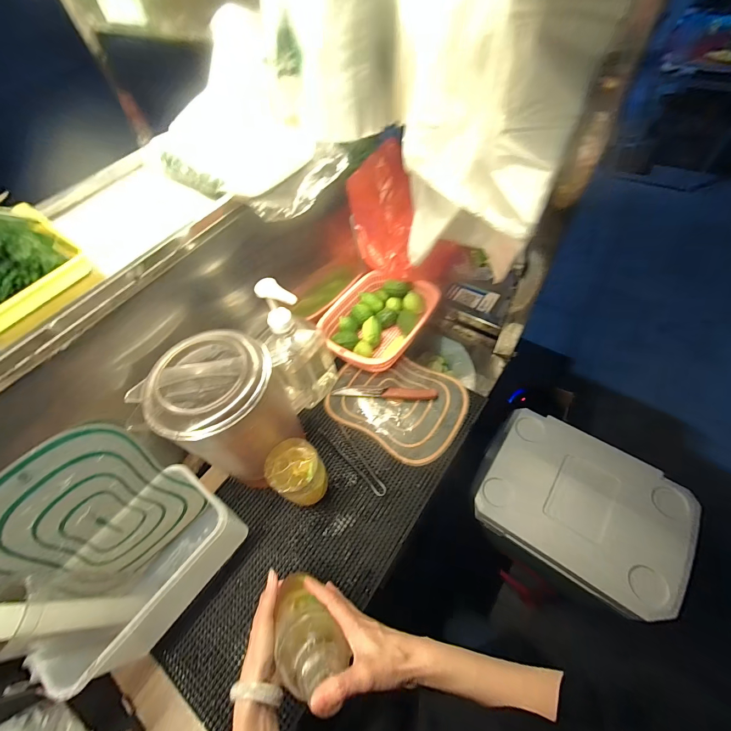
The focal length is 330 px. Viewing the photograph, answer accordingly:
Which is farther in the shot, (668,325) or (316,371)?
(668,325)

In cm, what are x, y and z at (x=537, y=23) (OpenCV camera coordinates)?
(17.0, -33.8, 33.0)

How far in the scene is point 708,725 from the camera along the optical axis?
1.267m

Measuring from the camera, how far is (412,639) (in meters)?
0.367

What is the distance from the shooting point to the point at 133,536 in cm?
51.2

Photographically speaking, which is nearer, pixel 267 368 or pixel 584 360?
pixel 267 368

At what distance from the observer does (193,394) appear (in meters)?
0.442

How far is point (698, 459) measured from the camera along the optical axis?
153.4 centimetres

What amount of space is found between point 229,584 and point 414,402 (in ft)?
1.516

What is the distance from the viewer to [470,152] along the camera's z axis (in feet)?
1.482

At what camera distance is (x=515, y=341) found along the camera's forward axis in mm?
714

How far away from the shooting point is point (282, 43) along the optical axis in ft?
0.935

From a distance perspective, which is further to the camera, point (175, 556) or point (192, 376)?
point (175, 556)

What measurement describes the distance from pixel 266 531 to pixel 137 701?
0.271 metres

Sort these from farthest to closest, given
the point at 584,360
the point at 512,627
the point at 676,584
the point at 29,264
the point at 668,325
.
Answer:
the point at 584,360, the point at 668,325, the point at 512,627, the point at 676,584, the point at 29,264

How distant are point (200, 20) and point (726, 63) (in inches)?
102.17

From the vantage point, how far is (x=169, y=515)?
543 millimetres

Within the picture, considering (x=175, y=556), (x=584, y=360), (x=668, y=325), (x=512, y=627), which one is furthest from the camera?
(x=584, y=360)

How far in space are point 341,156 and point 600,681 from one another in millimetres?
1729

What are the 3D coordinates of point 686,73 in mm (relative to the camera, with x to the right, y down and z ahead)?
(1746, -1591, 1817)

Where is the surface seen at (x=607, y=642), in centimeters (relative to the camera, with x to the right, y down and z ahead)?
(85.1, 97.4, 117.3)

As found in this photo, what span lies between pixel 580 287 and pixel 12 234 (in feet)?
7.867

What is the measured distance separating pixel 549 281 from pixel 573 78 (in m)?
2.121
